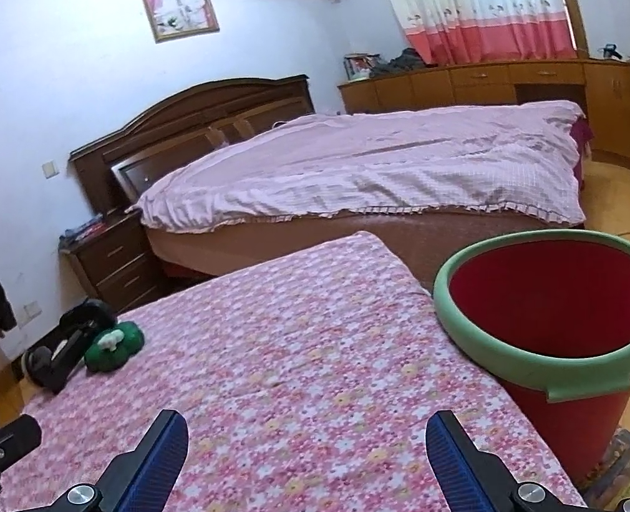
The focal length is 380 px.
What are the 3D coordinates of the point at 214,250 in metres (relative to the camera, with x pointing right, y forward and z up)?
(-0.413, 1.564, 0.029)

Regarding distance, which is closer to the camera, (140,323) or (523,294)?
(523,294)

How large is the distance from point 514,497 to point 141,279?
2.110 meters

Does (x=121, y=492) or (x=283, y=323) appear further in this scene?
(x=283, y=323)

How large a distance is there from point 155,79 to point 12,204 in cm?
121.6

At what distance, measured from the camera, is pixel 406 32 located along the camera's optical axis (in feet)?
9.894

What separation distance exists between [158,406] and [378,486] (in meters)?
0.240

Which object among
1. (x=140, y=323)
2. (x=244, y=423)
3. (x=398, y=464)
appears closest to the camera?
(x=398, y=464)

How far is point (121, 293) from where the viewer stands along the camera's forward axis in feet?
6.083

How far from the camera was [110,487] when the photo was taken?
0.069m

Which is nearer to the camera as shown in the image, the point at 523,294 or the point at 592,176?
the point at 523,294

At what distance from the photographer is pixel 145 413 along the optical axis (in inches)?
13.35

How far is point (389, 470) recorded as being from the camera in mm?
218

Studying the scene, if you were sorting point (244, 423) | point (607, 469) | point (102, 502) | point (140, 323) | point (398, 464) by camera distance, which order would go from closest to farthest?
point (102, 502) → point (398, 464) → point (244, 423) → point (607, 469) → point (140, 323)

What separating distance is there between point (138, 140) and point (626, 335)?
2482mm

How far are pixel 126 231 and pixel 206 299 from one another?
1576 millimetres

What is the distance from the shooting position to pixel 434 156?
1169 millimetres

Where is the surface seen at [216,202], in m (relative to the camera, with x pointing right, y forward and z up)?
(-0.396, 1.531, 0.222)

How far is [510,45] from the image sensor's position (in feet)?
8.663

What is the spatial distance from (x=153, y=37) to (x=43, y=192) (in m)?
1.278

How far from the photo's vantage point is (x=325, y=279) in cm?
48.8

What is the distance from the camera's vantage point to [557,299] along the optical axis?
41.6 centimetres

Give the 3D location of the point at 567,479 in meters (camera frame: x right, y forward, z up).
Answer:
(0.157, 0.168, -0.128)
